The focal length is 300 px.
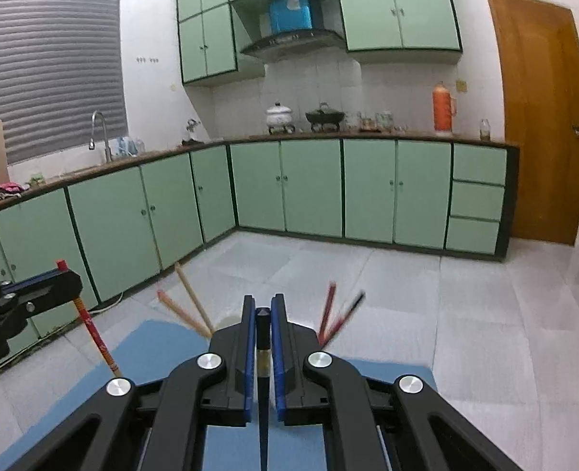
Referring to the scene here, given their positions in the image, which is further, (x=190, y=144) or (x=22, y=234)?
(x=190, y=144)

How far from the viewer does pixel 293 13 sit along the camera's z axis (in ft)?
6.08

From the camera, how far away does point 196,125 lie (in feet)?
8.36

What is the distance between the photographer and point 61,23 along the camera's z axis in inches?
46.43

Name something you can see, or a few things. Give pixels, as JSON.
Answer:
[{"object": "dark chopstick", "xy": [263, 405]}]

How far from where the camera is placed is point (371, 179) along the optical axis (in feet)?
6.19

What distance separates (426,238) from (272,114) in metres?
1.50

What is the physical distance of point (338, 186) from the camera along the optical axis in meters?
2.02

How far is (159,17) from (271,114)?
4.761 ft

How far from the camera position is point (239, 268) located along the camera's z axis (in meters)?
1.91

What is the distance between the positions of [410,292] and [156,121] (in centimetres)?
230.6

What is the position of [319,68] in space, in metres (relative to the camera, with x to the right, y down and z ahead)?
(0.286, -1.423, 2.241)

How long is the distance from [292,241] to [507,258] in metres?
1.67

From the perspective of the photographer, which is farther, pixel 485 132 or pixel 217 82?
pixel 217 82

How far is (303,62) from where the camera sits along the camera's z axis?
89.38 inches

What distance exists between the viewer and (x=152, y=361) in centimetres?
46.8

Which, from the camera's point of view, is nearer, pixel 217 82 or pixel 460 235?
pixel 460 235

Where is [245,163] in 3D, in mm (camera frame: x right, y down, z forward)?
(-349, -573, 2281)
